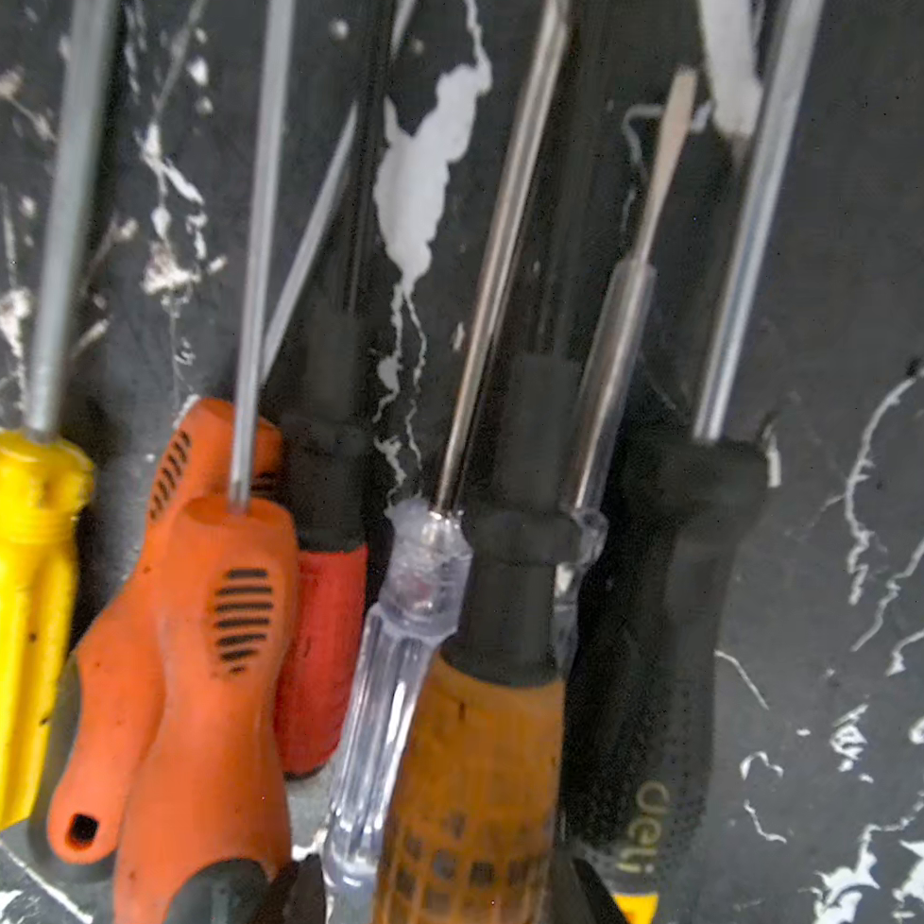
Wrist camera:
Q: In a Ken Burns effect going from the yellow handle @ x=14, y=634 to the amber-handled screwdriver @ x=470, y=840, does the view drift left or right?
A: Right
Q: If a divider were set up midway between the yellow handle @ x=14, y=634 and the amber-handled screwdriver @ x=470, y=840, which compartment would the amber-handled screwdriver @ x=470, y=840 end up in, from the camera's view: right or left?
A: Right
